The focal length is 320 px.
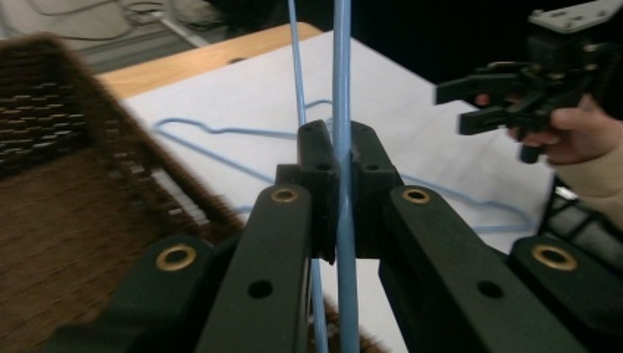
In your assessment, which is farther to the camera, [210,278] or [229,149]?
[229,149]

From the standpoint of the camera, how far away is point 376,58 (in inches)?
25.34

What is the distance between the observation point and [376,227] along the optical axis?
0.294 ft

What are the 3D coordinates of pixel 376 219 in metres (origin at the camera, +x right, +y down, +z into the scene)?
(0.018, 0.012, 0.089)

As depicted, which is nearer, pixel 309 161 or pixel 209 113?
pixel 309 161

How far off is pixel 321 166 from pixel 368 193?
1.5 cm

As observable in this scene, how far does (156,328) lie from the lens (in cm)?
4.8

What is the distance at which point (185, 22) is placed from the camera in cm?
183.8

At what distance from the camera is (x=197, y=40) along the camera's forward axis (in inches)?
67.95

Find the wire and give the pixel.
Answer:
[343, 111]

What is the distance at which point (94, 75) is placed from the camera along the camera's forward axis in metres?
0.26

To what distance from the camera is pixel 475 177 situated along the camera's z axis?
0.45m

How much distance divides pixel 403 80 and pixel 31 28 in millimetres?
1900

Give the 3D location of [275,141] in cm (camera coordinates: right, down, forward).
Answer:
(-4.7, -4.6, 42.0)

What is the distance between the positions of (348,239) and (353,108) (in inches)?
17.35

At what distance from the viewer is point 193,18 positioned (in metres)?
1.90

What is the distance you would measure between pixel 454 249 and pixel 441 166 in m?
0.42

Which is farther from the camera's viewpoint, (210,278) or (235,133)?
(235,133)
